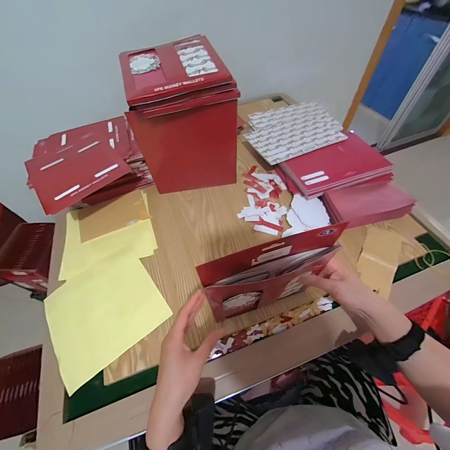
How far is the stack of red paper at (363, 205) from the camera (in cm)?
52.2
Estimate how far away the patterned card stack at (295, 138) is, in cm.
66.9
